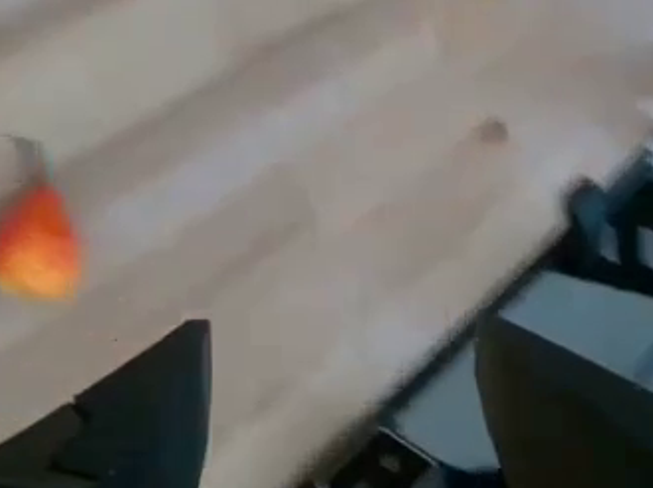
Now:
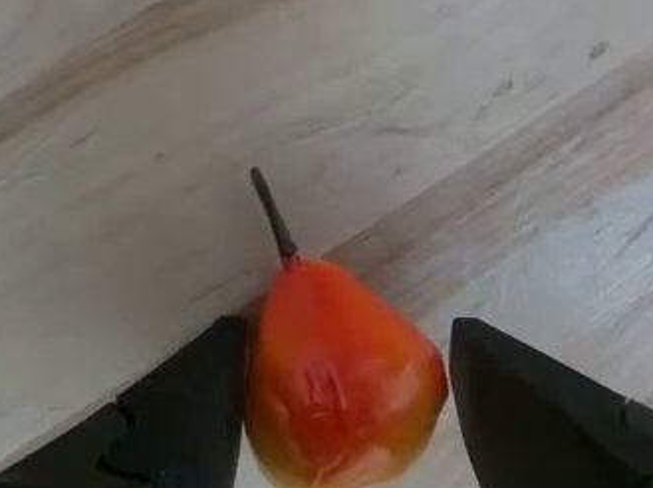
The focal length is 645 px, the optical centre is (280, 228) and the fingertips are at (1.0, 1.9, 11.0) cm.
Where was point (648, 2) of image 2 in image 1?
[145, 89]
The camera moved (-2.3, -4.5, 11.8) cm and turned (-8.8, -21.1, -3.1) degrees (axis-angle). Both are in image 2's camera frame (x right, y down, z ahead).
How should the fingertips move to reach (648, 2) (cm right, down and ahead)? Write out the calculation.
Match in image 1: (145, 89)
Lens distortion: small
With the camera's turn undone = (145, 89) rotated by (8.8, 21.1, 3.1) degrees = (396, -20)
Shift in x = 396 - 648 = -252 px
Pixels from centre = 396 - 280 = 116 px
Depth = (focal length * move right - pixels from centre * move ahead) / shift = (645 * (-2.3) - 116 * 11.8) / (-252) = (-1483.5 - 1368.8) / (-252) = -2852.3 / (-252) = 11.3 cm
Right of the camera = (x - centre x) * depth / focal length = (648 - 280) * 11.3 / 645 = 6.4 cm
Down from the camera = (y - centre y) * depth / focal length = (2 - 228) * 11.3 / 645 = -4.0 cm
Offset = (right, down, depth) - fingertips = (6.4, -4.0, 11.3) - (1.0, 1.9, 11.0) = (5.4, -5.9, 0.3) cm
Would closing now pinch that exact spot? no
